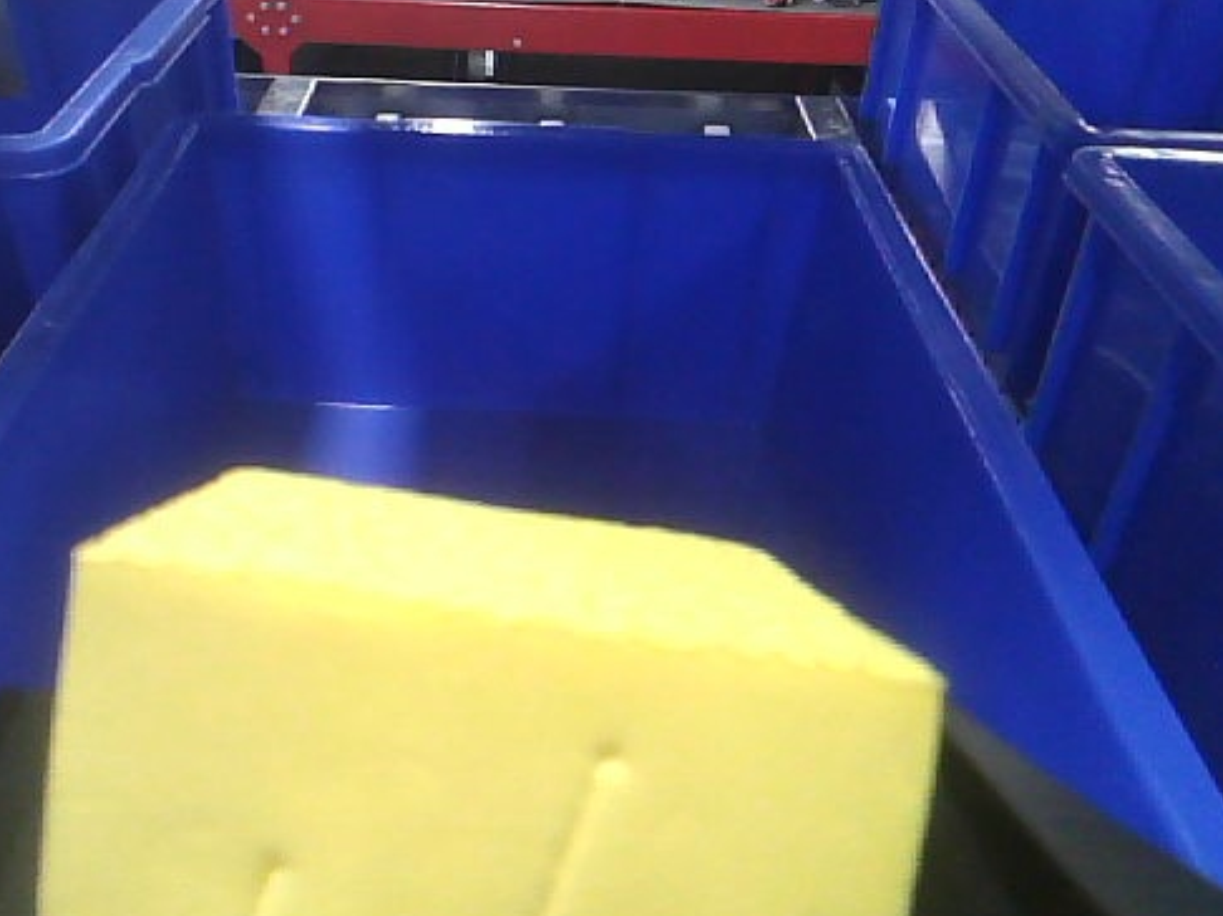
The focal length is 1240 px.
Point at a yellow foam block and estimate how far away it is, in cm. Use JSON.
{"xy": [479, 773], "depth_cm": 7.6}
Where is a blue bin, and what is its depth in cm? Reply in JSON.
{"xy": [504, 270], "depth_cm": 68.2}
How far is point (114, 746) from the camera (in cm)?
7.6
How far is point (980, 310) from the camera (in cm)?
71.6
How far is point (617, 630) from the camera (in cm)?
7.5
